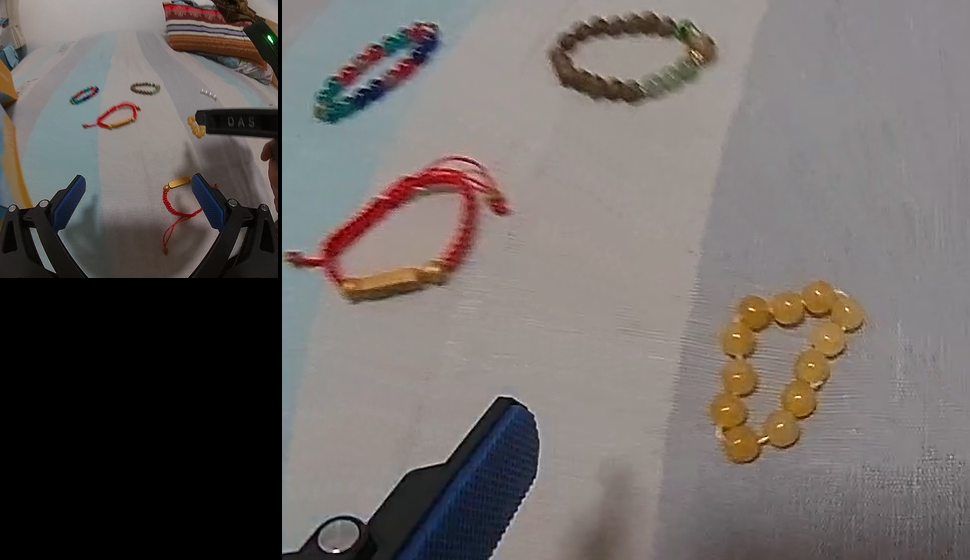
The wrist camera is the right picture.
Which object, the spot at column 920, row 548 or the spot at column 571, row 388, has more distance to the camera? the spot at column 571, row 388
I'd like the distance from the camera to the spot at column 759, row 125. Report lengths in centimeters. approximately 21.9 cm
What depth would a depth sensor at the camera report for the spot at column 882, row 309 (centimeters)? approximately 17.6 cm
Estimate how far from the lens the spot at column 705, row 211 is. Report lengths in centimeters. approximately 20.7 cm
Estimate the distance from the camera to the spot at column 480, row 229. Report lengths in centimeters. approximately 22.6 cm
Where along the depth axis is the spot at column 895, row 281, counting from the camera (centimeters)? approximately 17.8 cm
